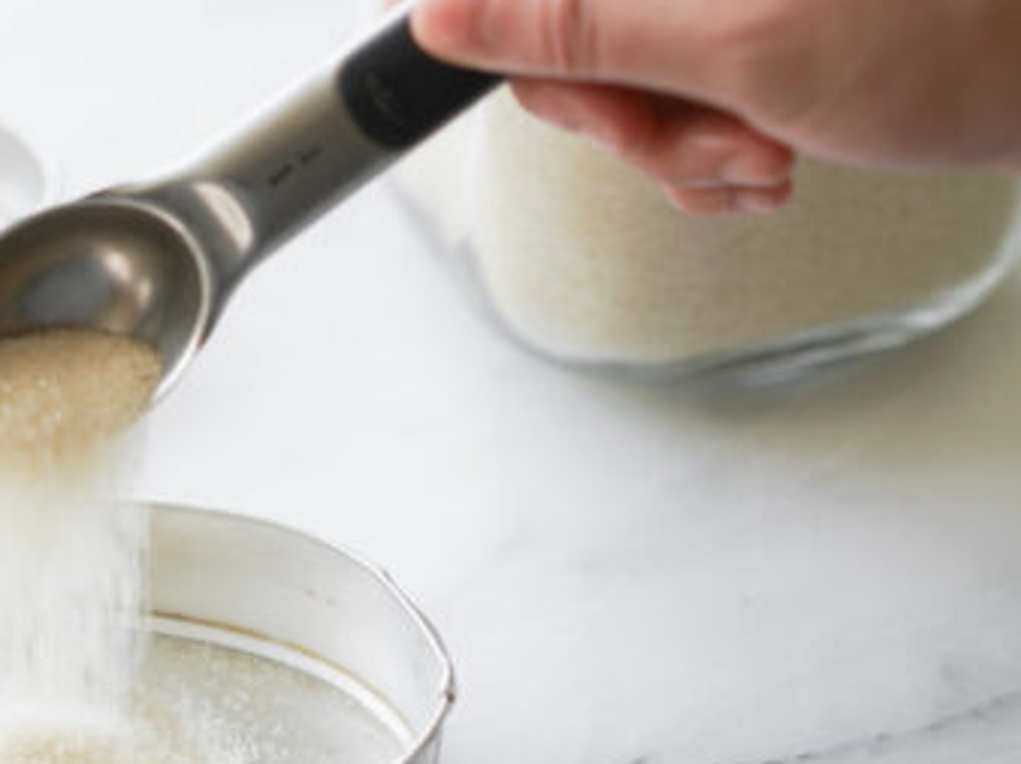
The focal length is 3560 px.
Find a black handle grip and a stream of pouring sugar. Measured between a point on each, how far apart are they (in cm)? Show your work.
Black handle grip: pixel (418, 77), depth ≈ 62.3 cm
Stream of pouring sugar: pixel (40, 520), depth ≈ 64.2 cm
Gap in the image plane ≈ 10.3 cm
Depth gap = 64.2 - 62.3 = 1.9 cm
Straight-line distance = √(gap in the image plane² + depth gap²) = √(10.3² + 1.9²) = 10.5 cm
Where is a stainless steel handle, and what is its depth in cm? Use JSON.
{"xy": [333, 134], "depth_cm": 62.7}
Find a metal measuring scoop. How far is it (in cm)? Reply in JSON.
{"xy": [212, 200], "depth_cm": 63.1}
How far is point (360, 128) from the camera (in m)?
0.627
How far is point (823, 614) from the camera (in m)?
0.686
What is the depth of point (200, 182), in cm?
63.0
